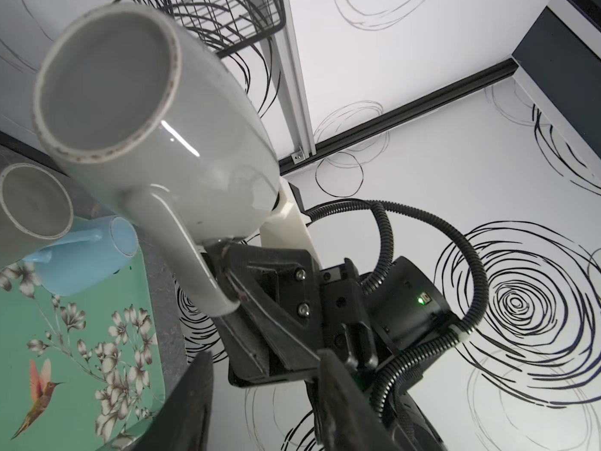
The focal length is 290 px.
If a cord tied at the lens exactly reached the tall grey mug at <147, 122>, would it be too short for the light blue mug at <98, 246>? Yes.
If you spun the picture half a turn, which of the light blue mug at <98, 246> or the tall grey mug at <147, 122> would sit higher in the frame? The light blue mug.
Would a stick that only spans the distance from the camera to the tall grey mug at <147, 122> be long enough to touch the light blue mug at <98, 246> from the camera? No.
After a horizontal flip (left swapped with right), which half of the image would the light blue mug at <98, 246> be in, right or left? Right.
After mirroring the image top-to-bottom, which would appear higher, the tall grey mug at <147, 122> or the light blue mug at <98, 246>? The light blue mug.
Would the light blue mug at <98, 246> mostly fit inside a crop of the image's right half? No.
